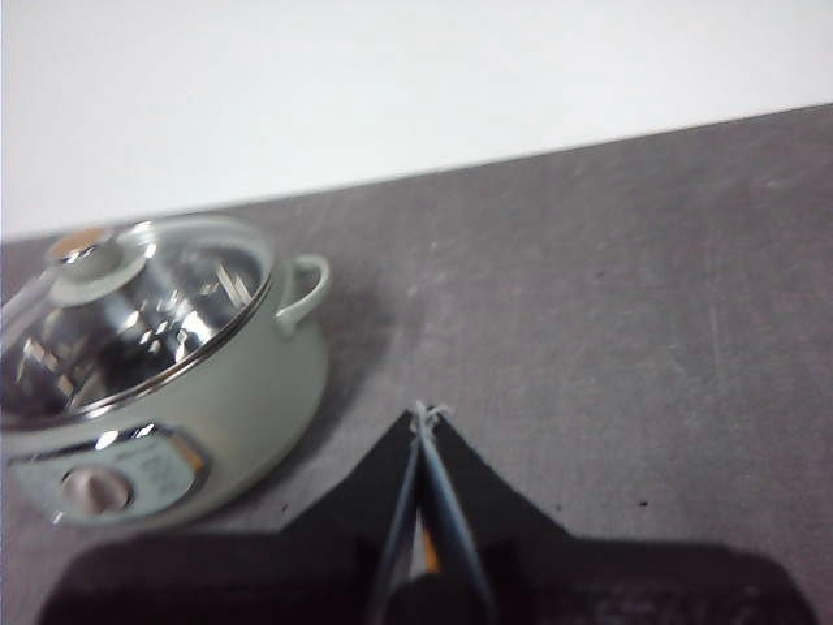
Pulling the pot at pixel (x=163, y=404) to centre it in the picture: is the leading edge its right or left side? right
If air were blown at the pot at pixel (x=163, y=404) from the photo's middle outward, which way would the pot at pixel (x=163, y=404) be pushed, right or left? left
Looking at this photo directly, which side of the picture is the lid on, right or left? left
